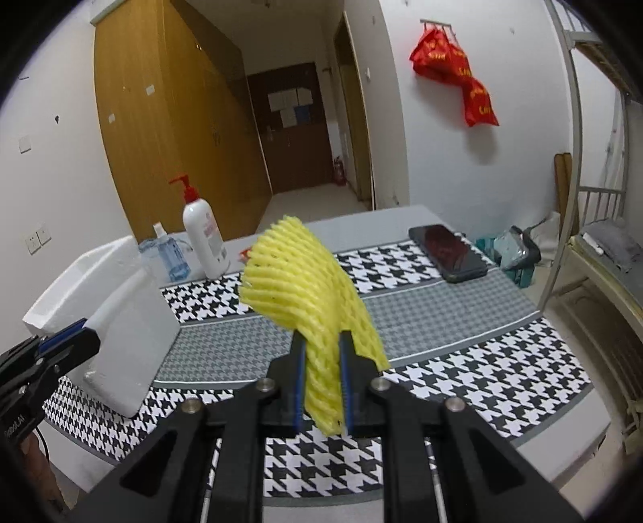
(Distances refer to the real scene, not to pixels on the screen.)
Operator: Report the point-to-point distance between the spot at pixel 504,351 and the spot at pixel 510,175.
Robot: 159.3 cm
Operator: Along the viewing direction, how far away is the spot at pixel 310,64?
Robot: 264.5 cm
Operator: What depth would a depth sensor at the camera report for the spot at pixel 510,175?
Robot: 116.8 cm
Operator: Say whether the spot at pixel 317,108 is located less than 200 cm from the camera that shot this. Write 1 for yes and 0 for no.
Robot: 0
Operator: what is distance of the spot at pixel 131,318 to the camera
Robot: 22.9 cm
